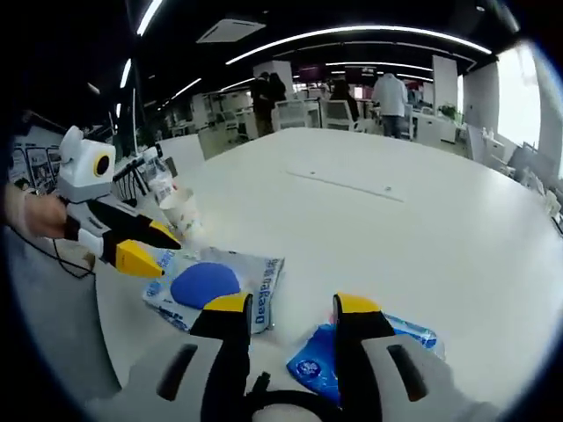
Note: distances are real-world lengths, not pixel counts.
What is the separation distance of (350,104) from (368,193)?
2317mm

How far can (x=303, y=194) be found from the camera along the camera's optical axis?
1.304ft

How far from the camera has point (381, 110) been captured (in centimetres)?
211.1

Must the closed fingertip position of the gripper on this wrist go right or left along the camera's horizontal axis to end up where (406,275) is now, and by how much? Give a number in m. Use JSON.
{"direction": "right", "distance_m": 0.145}

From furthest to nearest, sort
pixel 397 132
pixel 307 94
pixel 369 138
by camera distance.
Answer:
pixel 307 94, pixel 397 132, pixel 369 138

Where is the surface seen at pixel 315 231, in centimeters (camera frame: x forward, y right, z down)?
(29.9, 4.1, 3.0)

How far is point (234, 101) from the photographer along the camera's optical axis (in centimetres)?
472.1

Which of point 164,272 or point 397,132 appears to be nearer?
point 164,272

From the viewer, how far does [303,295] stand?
207 mm

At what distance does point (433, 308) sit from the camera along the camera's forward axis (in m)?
0.15

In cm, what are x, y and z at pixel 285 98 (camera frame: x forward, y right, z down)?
(266.8, -7.9, -192.2)

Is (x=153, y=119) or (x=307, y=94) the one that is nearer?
(x=307, y=94)

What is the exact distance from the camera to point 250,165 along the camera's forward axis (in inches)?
23.20

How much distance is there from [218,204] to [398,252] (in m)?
0.37

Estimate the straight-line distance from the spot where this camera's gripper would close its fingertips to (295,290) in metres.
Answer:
0.10

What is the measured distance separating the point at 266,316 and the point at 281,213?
0.21 meters

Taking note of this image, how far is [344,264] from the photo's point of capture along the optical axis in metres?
0.24

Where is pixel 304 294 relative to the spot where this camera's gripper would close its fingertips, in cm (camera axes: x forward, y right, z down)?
(8.1, 0.6, 4.3)

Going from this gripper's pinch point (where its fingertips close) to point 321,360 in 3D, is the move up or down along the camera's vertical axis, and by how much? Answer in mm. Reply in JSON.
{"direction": "down", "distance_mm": 84}

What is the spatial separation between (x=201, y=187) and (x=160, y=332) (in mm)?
424

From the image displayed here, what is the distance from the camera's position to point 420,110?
3157 millimetres

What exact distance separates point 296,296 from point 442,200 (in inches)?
15.26

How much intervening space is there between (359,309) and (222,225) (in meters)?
0.31

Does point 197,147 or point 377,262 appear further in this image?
point 197,147

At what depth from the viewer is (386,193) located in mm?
368

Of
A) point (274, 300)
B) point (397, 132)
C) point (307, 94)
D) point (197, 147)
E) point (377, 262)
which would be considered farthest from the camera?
point (307, 94)

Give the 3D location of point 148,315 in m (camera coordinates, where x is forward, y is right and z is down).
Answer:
(0.180, -0.207, 0.149)
